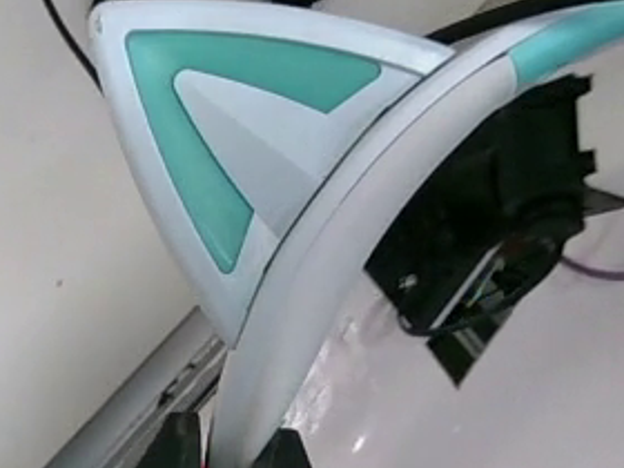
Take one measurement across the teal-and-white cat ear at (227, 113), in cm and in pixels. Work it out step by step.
True size ≈ 4.2 cm
Opposite edges: (94, 13), (320, 183)
Size in the image = √((320 - 94)² + (183 - 13)²) = 283 px
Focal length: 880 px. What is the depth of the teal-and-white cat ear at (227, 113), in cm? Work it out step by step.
Distance from the camera = focal length × true size / size in the image = 880 × 4.2 / 283 = 13.1 cm
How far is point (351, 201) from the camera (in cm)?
12.2
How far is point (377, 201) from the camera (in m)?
0.12
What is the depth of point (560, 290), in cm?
67.7
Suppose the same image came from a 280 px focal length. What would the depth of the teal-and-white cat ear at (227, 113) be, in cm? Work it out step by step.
Distance from the camera = focal length × true size / size in the image = 280 × 4.2 / 283 = 4.2 cm
